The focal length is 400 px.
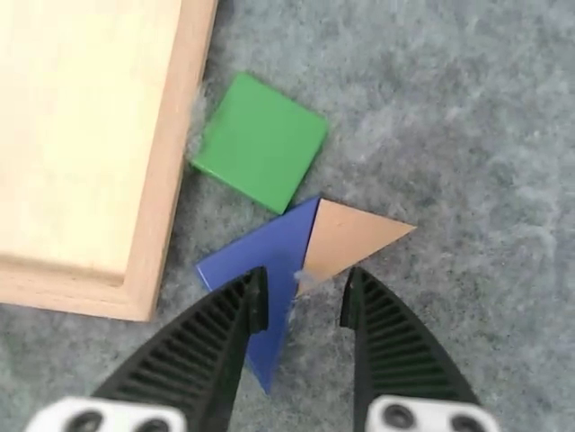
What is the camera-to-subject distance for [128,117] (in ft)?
0.449

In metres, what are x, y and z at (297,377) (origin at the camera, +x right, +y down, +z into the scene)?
(0.001, 0.055, 0.139)

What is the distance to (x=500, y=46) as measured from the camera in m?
0.157

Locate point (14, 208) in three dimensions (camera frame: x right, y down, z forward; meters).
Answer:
(-0.090, -0.003, 0.130)

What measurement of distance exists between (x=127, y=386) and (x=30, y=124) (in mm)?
97

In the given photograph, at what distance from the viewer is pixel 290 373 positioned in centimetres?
13.8

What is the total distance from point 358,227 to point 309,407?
2.51 inches

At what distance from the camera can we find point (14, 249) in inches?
5.09

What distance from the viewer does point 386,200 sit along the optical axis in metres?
0.148

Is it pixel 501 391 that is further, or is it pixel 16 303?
pixel 501 391

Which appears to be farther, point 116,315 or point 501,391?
point 501,391

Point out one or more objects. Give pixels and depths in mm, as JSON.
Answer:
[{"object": "green square", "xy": [259, 143], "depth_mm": 137}, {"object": "tan triangle", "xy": [350, 236], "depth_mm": 139}]

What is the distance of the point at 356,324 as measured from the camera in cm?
11.4

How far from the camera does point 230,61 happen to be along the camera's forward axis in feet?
0.462

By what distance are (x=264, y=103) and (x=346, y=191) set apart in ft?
0.137

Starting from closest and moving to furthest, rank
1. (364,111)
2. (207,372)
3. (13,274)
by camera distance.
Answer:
(207,372)
(13,274)
(364,111)

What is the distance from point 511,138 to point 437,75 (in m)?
0.038

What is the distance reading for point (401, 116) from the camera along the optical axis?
0.491 feet
